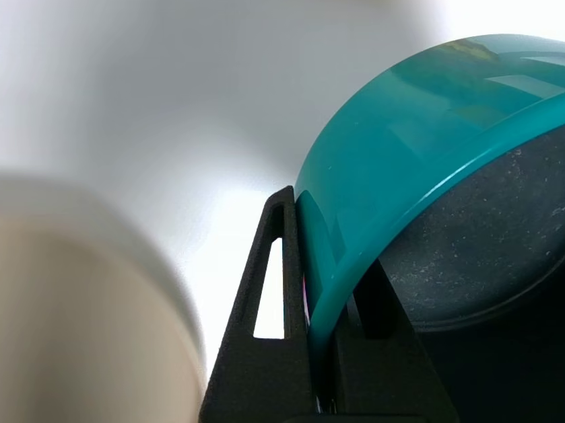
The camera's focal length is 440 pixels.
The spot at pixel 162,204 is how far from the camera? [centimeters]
about 23.5 cm
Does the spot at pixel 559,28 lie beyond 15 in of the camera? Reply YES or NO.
NO
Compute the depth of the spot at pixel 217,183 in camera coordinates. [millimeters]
about 239 mm
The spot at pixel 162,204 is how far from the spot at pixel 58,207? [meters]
about 0.053 m
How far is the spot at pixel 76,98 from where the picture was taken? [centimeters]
about 22.1 cm
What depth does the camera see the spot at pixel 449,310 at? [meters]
about 0.130 m
